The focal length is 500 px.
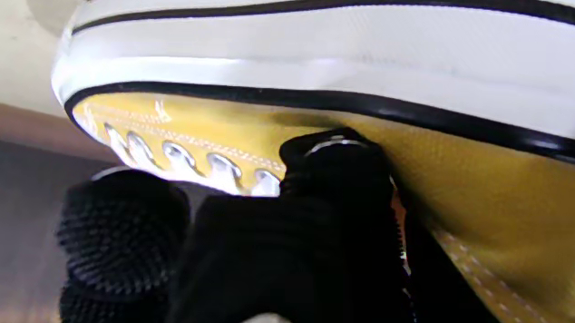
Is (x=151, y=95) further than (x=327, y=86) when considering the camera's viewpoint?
Yes

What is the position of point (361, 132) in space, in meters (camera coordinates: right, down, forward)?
(0.015, -0.006, 0.097)

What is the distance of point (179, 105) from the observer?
5.03 inches

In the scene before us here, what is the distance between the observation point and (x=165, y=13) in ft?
0.432

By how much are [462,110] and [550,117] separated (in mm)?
14

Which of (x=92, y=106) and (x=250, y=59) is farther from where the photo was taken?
(x=92, y=106)

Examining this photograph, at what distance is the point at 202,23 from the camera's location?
123 millimetres

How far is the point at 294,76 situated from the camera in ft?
0.342

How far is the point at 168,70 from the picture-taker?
4.97 inches

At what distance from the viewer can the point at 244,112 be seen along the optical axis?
0.115 meters

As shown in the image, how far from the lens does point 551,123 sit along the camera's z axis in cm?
8.0

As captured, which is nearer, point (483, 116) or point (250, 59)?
point (483, 116)

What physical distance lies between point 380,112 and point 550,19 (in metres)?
0.033

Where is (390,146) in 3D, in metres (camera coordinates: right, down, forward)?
(0.020, -0.003, 0.095)

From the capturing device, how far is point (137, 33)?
0.443 feet

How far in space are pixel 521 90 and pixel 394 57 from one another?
0.079 ft

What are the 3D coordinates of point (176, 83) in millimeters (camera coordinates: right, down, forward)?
(-27, -20, 124)

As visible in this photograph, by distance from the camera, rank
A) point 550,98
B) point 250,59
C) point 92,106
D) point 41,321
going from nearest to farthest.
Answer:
point 550,98, point 250,59, point 92,106, point 41,321

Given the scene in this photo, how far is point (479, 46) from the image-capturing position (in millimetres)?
85

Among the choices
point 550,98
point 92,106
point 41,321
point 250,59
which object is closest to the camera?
point 550,98

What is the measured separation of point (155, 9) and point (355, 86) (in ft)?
0.221
